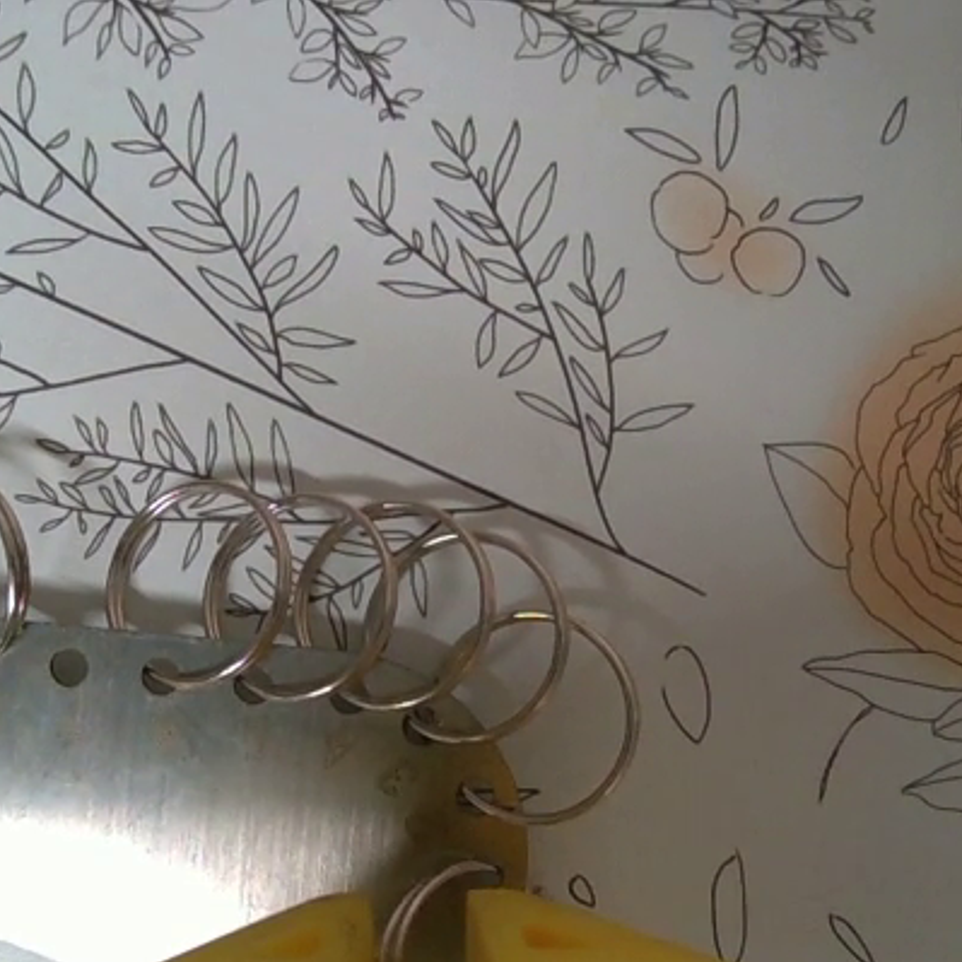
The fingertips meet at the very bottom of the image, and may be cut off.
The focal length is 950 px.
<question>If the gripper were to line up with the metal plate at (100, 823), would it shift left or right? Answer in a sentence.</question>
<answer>Relative to the end effector, the metal plate at (100, 823) falls on the left.</answer>
